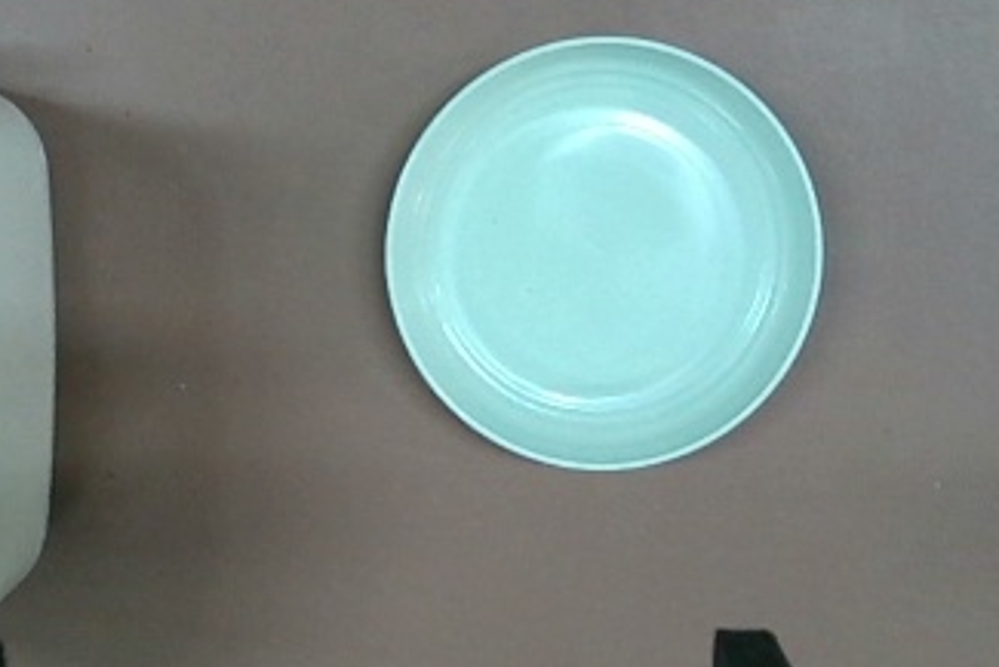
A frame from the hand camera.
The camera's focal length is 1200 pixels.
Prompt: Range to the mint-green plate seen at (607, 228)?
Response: It's 55.7 cm away.

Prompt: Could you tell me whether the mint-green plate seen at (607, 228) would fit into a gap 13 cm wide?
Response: no

